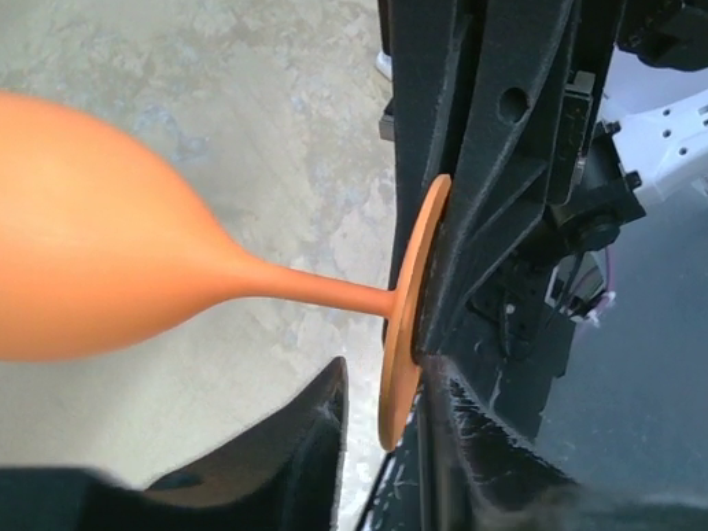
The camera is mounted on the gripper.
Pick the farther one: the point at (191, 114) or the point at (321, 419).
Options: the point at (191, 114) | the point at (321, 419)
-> the point at (191, 114)
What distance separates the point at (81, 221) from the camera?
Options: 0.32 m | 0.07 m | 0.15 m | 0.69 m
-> 0.15 m
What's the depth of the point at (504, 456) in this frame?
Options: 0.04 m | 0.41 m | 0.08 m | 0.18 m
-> 0.08 m
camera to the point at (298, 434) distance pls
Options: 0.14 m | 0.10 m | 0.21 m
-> 0.10 m
